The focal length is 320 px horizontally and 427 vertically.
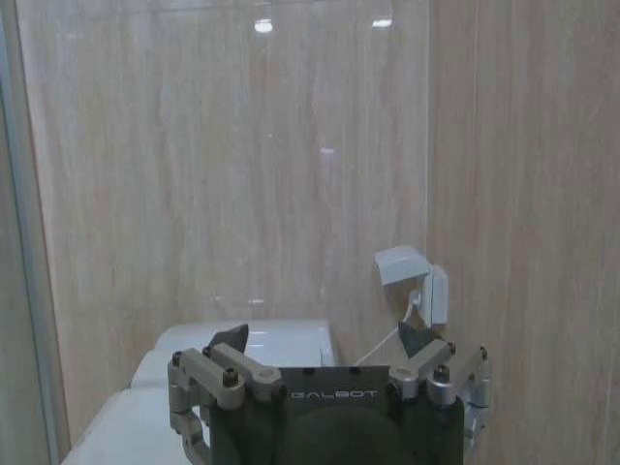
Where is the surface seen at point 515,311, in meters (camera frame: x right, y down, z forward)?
(0.305, 0.084, 0.461)

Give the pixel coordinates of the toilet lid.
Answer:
(137, 425)

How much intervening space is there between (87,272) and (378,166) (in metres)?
0.84

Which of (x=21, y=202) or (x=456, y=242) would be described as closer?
(x=456, y=242)

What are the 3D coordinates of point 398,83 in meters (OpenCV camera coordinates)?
(0.224, -0.295, 0.804)

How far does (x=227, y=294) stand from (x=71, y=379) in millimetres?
508

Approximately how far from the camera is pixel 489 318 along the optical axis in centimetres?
53.4

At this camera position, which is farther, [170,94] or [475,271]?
[170,94]

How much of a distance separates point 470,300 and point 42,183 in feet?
3.61

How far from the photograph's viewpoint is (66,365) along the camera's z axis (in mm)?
905

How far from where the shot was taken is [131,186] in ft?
2.78

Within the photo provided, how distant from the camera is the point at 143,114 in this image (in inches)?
32.60

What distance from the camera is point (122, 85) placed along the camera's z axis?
828mm

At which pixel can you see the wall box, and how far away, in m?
(440, 295), 0.699 m

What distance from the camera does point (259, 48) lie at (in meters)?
0.80

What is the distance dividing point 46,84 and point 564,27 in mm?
1139

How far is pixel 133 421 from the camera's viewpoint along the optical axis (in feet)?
1.75

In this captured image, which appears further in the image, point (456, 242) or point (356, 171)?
point (356, 171)

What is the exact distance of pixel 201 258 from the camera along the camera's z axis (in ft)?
2.83
